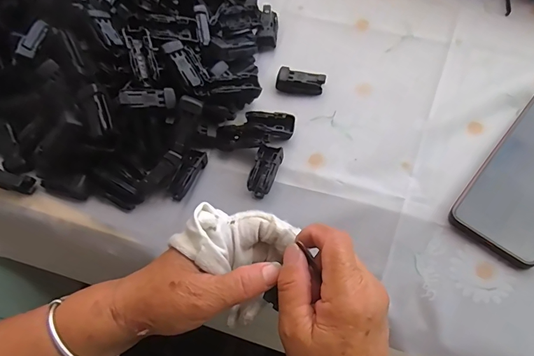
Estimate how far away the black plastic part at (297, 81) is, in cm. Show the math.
Endpoints: (276, 78), (322, 87)
True size ≈ 4.7 cm
Size in the image = √((322 - 276)² + (87 - 78)²) = 47 px
Focal length ≈ 390 px
Depth = focal length · true size / size in the image = 390 · 4.7 / 47 = 39.0 cm
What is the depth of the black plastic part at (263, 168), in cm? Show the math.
Endpoints: (274, 147), (256, 198)
True size ≈ 4.9 cm
Size in the image = √((274 - 256)² + (198 - 147)²) = 54 px
Depth = focal length · true size / size in the image = 390 · 4.9 / 54 = 35.4 cm
